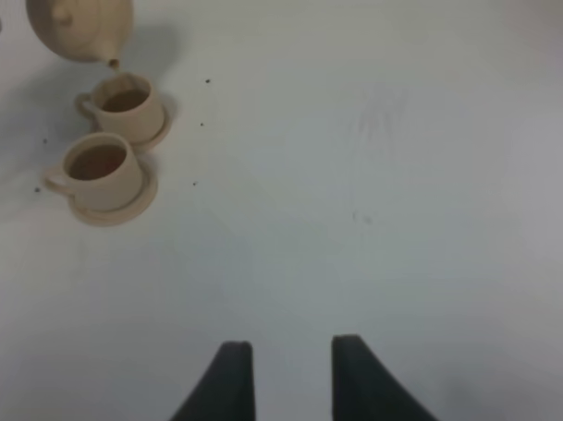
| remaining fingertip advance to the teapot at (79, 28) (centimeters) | 34.4 |
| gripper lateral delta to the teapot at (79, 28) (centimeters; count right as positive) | -13.1 |
